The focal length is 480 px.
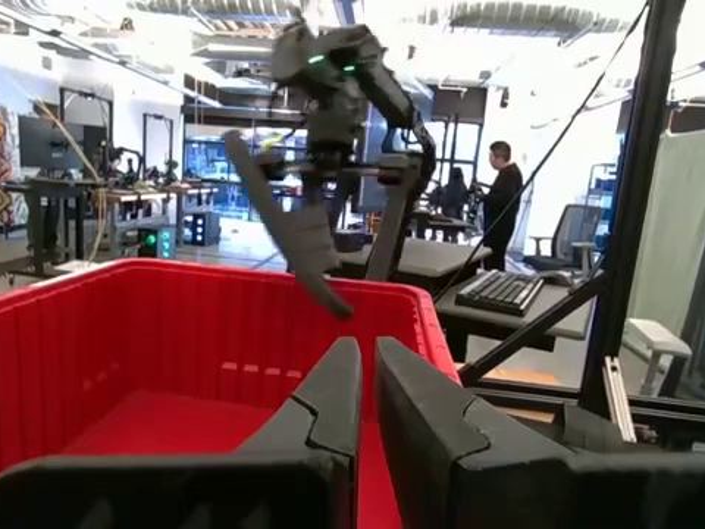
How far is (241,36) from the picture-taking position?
5638 millimetres

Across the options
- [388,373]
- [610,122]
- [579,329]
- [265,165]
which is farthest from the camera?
[610,122]

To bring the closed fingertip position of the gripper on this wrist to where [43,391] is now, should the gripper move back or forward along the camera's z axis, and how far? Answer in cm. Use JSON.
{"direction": "forward", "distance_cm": 35.7}

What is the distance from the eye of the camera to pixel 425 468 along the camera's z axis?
72 mm

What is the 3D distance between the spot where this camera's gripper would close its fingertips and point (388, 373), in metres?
0.02

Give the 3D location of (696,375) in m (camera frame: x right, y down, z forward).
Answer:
(1.221, 0.395, 1.750)

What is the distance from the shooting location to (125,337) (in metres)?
0.63

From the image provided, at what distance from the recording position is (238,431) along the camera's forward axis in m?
0.59

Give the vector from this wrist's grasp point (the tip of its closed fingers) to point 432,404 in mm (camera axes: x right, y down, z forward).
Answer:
(9, 1, -36)

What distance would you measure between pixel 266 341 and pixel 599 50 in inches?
232.35

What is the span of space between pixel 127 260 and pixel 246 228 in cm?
535.9

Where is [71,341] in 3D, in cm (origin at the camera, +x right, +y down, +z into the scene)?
(-31.5, 8.6, 51.0)

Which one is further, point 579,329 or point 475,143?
point 475,143

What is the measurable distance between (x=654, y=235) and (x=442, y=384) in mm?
4356

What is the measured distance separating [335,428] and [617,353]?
2.777 feet

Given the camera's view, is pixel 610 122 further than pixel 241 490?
Yes

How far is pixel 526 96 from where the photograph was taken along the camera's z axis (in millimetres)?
5740

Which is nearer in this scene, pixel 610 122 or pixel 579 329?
pixel 579 329

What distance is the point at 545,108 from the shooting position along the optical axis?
223.83 inches

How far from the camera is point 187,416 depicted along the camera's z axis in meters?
0.61

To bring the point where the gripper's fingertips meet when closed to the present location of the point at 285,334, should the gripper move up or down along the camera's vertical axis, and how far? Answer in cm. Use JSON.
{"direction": "down", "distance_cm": 7.6}

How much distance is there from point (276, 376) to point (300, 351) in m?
0.05

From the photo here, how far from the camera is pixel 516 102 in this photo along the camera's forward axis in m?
5.76

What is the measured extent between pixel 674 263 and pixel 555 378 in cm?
338.7

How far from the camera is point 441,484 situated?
2.58 inches

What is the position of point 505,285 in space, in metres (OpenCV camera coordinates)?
(0.430, 0.061, 1.368)

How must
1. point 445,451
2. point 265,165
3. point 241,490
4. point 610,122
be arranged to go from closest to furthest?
point 241,490 → point 445,451 → point 265,165 → point 610,122
